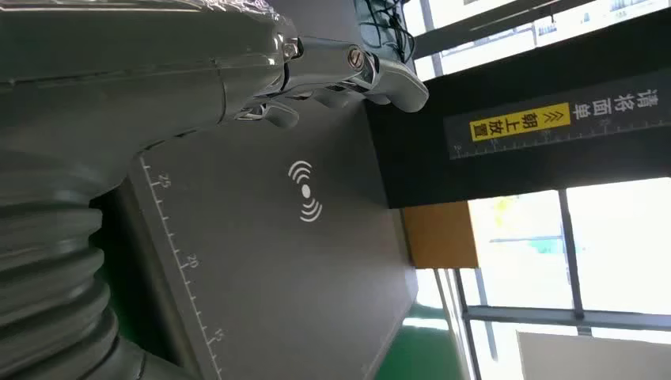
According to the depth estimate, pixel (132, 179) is six inches from the camera.
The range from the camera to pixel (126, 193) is six inches.
